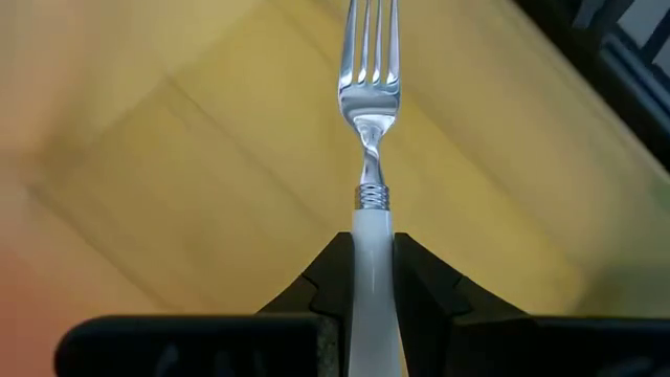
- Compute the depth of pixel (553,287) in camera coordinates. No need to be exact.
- 177 mm
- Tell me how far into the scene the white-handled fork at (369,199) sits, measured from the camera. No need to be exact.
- 93 mm
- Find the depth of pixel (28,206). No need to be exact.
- 130 mm
